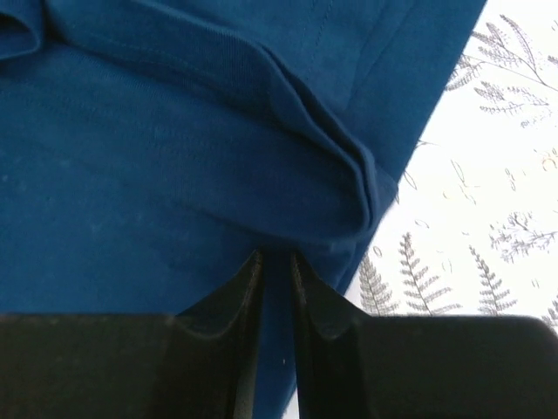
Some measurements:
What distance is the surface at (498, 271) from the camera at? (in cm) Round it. About 15 cm from the camera.
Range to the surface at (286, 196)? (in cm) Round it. About 13 cm.
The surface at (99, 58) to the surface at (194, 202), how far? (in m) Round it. It's about 0.06 m.
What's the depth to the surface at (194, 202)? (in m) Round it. Estimated at 0.14 m.
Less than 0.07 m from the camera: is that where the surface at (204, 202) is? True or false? false
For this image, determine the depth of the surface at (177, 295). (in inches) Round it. I'd estimate 6 in.
